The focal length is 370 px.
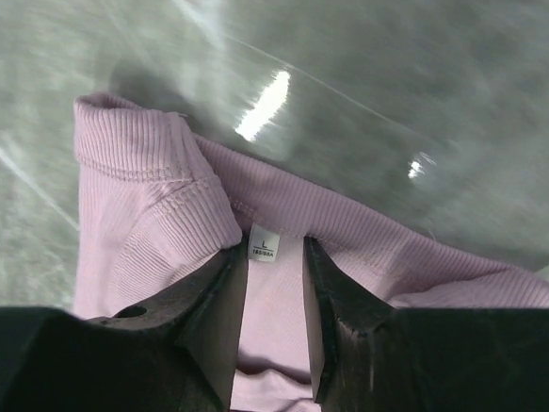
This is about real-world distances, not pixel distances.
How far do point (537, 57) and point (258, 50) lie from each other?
3.07 inches

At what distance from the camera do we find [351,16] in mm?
102

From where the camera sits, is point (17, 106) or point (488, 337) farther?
point (17, 106)

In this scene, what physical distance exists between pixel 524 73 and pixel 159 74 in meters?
0.11

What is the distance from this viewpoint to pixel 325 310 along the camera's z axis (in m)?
0.08

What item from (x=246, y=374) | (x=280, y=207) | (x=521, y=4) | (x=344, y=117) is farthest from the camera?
(x=246, y=374)

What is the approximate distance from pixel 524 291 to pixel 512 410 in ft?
0.40

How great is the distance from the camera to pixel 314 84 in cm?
11.5

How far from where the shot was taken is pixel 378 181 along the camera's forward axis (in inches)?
5.01

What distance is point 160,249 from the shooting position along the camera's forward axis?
5.84 inches

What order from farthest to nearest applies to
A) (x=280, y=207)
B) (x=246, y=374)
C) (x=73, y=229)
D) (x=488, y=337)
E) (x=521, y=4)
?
(x=246, y=374) > (x=73, y=229) > (x=280, y=207) > (x=521, y=4) > (x=488, y=337)

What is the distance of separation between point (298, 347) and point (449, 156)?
12.0 centimetres

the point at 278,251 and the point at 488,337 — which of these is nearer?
the point at 488,337

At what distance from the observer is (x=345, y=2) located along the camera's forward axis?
100 millimetres

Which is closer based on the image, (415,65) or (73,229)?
(415,65)

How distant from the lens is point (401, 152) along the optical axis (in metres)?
0.12

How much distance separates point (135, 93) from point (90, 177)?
4.0 cm

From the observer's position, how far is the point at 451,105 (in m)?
0.11

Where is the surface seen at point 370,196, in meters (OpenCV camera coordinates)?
(0.034, -0.003, 0.131)

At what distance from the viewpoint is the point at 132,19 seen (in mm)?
119

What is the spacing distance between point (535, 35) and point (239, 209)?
0.355ft

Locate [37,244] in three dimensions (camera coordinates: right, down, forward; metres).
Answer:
(-0.126, 0.020, 0.200)

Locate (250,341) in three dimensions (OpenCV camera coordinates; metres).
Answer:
(-0.012, 0.070, 0.192)
